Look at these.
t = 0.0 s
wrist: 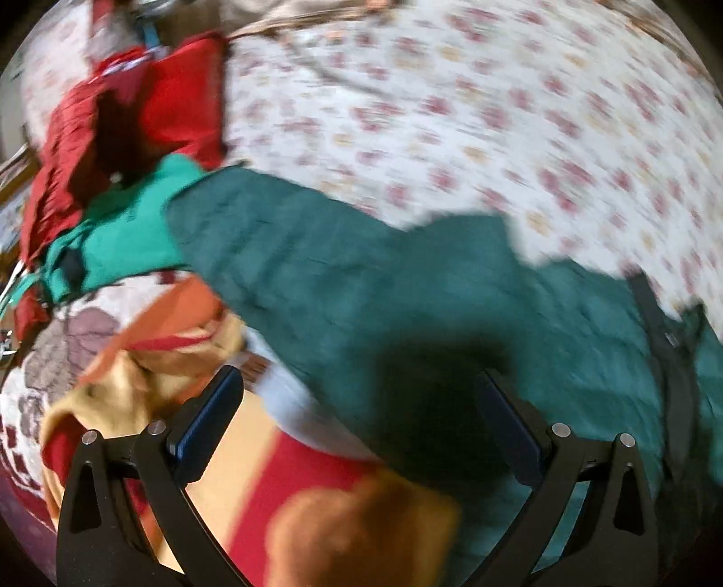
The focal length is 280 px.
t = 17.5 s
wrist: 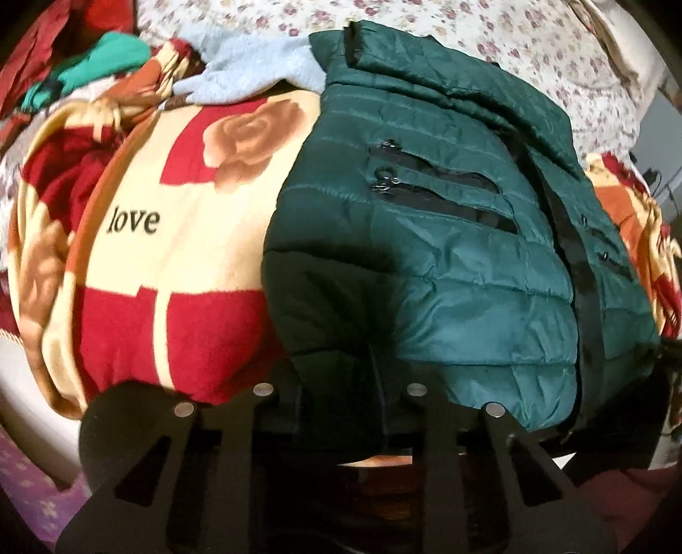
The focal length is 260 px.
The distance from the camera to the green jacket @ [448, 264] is 13 cm.
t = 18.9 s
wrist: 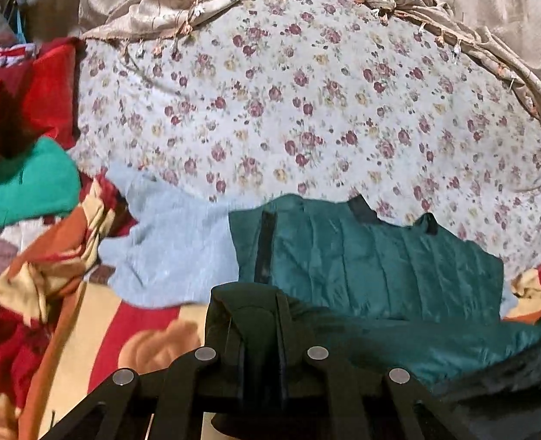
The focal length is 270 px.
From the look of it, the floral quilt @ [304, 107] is 46 cm from the camera.
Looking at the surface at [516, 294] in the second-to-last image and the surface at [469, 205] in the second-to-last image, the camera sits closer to the surface at [516, 294] in the second-to-last image.
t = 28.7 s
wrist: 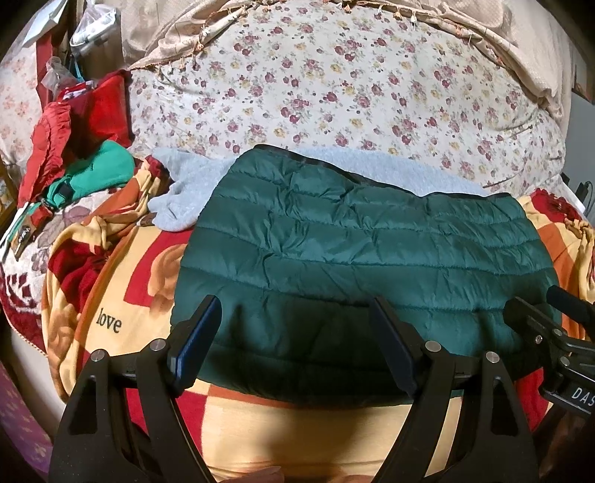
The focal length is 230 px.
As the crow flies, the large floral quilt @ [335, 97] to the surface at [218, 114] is 29 cm.
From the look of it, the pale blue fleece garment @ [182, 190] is 44 cm from the camera.
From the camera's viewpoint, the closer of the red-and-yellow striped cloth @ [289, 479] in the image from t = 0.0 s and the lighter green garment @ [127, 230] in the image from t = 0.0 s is the red-and-yellow striped cloth.
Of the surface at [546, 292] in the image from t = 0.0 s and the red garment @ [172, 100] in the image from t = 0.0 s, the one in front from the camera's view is the surface at [546, 292] in the image from t = 0.0 s.
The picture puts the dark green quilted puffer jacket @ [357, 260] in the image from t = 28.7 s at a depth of 18 cm.
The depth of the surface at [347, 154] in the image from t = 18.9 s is 46 cm.
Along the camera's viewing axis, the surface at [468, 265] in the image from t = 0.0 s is 15 cm out.
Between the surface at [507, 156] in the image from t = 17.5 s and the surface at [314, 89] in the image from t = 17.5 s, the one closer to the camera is the surface at [507, 156] in the image from t = 17.5 s.
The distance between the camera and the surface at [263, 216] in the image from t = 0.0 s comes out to 25 cm.
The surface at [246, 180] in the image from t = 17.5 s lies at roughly 17 cm from the camera.
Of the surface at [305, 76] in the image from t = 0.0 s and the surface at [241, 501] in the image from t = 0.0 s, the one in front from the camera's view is the surface at [241, 501] in the image from t = 0.0 s.
